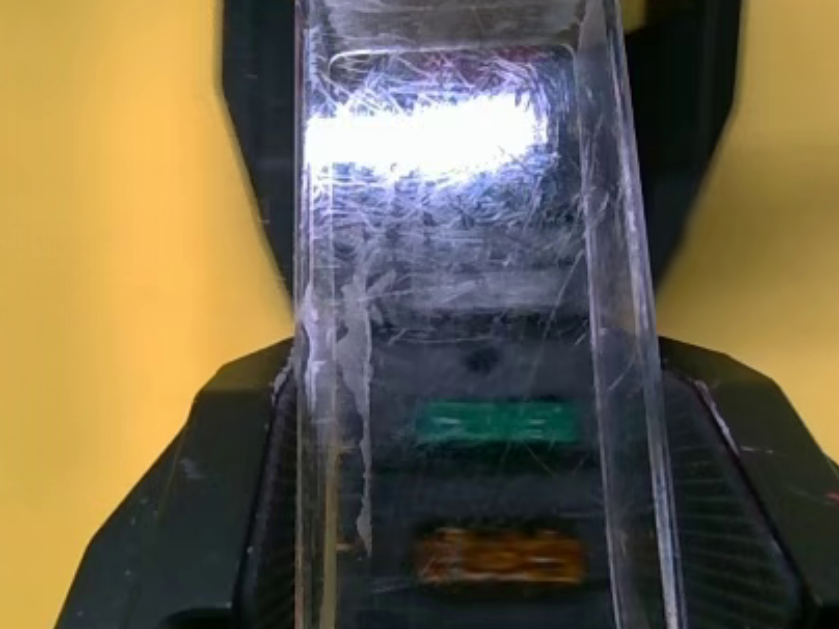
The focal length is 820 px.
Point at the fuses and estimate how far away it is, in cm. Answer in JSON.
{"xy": [499, 422], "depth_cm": 9.0}
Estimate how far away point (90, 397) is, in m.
0.14
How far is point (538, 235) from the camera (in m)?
0.10
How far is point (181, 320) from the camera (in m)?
0.14
